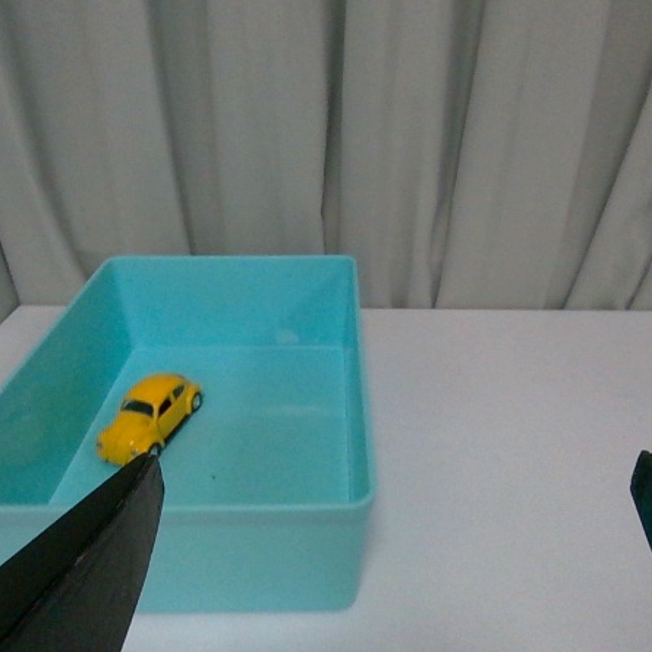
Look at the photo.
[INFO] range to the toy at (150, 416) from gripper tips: 37 cm
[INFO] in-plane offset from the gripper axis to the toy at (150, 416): left 15 cm, then down 21 cm
